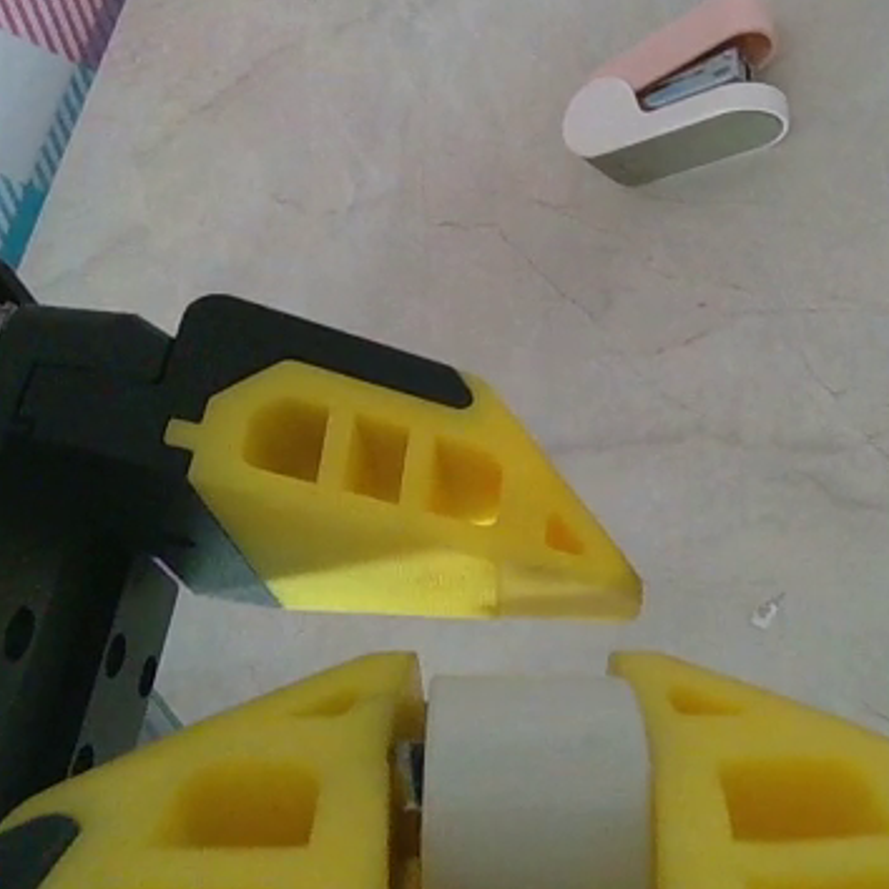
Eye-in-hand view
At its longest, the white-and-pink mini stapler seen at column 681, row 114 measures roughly 0.061 m.
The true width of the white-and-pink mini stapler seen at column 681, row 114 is 0.042 m.
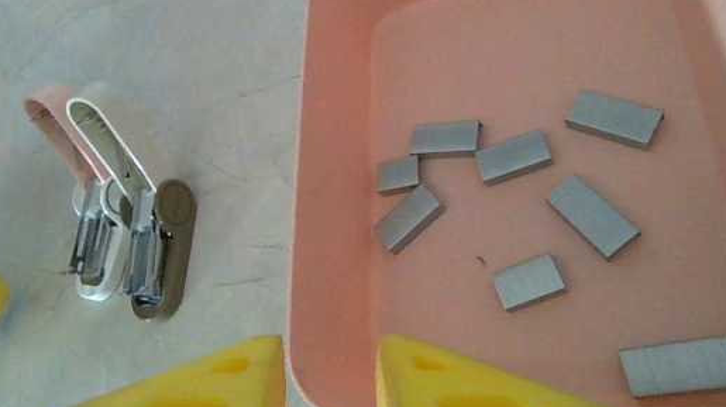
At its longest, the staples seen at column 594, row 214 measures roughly 0.026 m.
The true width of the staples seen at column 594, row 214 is 0.013 m.
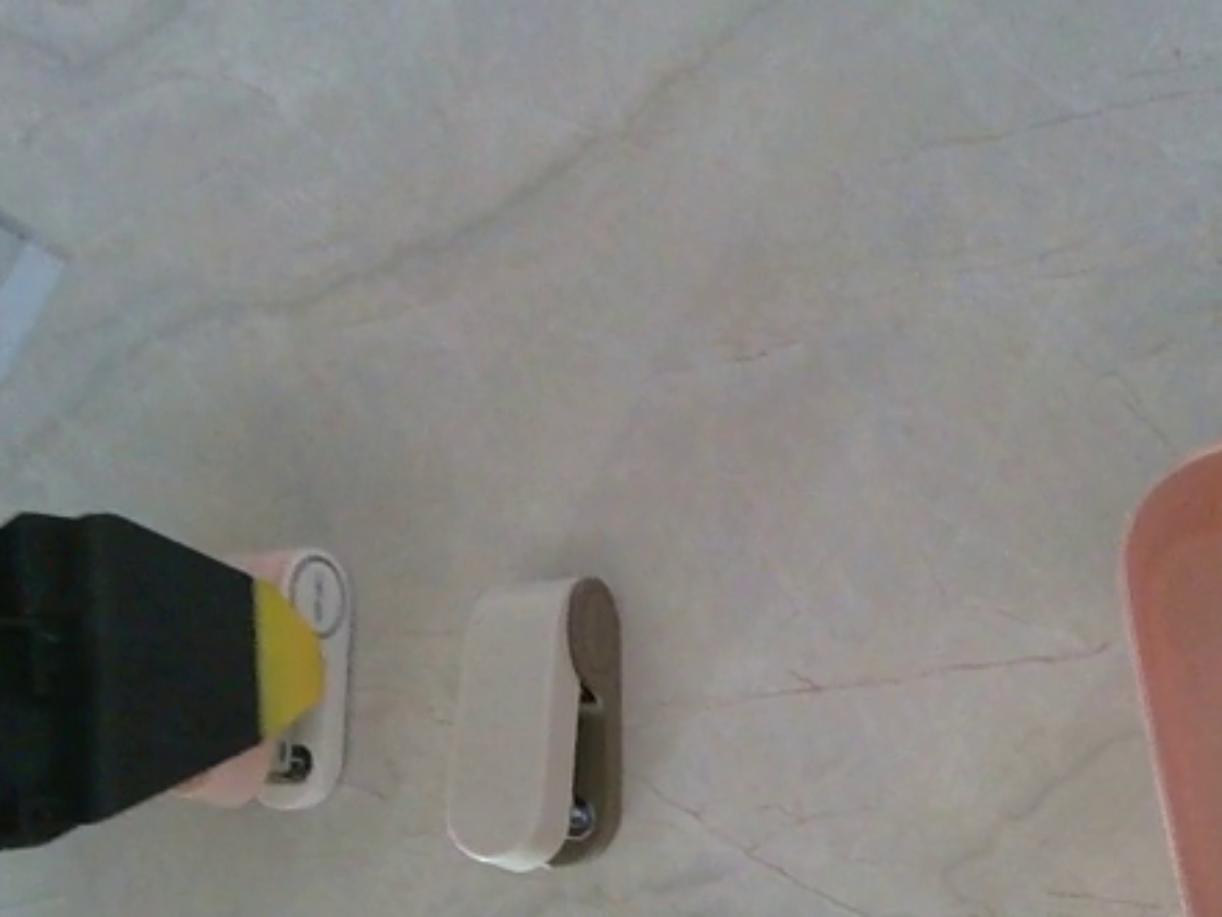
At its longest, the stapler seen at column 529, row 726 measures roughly 0.064 m.
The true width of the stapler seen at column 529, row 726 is 0.038 m.
